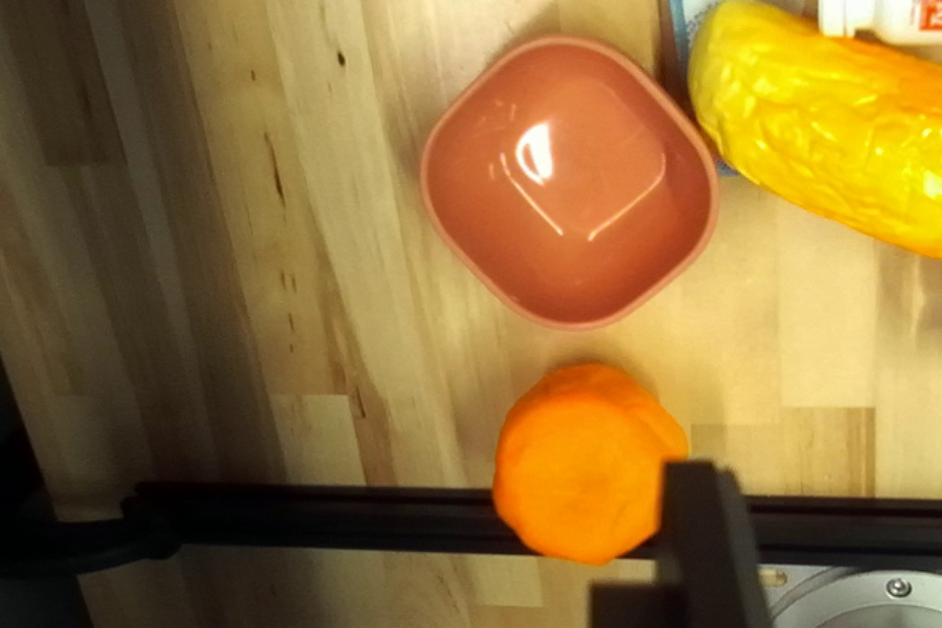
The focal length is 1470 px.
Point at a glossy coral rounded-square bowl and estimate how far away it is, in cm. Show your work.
Pixel: (563, 155)
Endpoints: (475, 83), (665, 284)
Size in the image = sqrt((665 - 475)^2 + (284 - 83)^2) = 277 px
Actual size: about 9.5 cm
Distance from the camera = focal length * actual size / size in the image = 1470 * 9.5 / 277 = 50.4 cm
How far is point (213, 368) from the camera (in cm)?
61.2
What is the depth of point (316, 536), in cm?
62.8
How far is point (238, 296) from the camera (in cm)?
59.0
